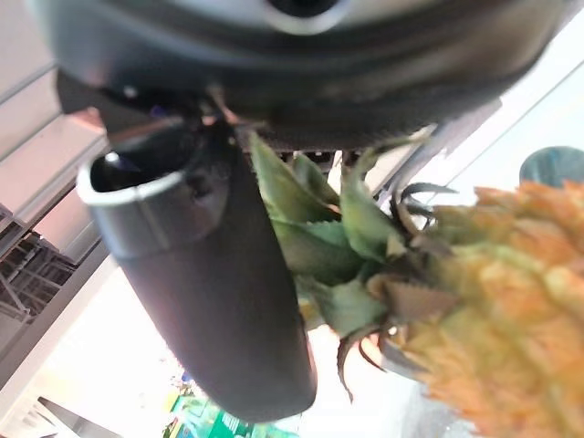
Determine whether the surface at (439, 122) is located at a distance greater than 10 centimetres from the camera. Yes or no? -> No
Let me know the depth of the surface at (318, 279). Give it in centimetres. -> 8.8
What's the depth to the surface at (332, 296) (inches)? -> 3.3
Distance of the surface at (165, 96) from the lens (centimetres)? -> 5.0
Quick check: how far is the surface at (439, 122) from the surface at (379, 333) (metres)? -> 0.061
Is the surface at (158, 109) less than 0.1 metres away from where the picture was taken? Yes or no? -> Yes
